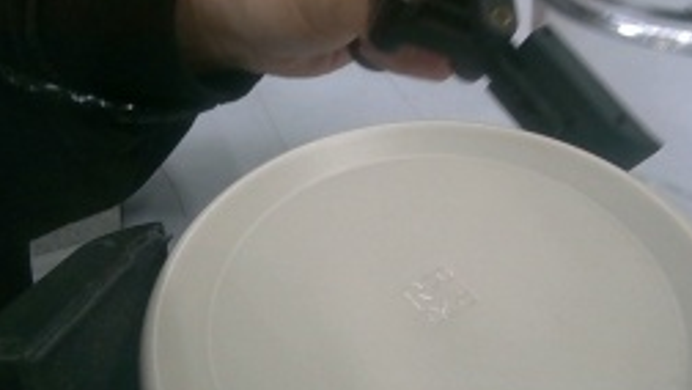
Prompt: Checking: how far is the spot at pixel (311,193) from my camera right now? Reply in plain English.
Response: Roughly 9.1 centimetres.

Prompt: Find the lid. Give the pixel, then the depth in centimeters. Write missing for anything that's not in the picture.
Response: (443,300), 7.6 centimetres

Prompt: What depth would a depth sensor at the camera report for the spot at pixel (31,171)? Reply in plain English.
Response: 27.6 centimetres, roughly.

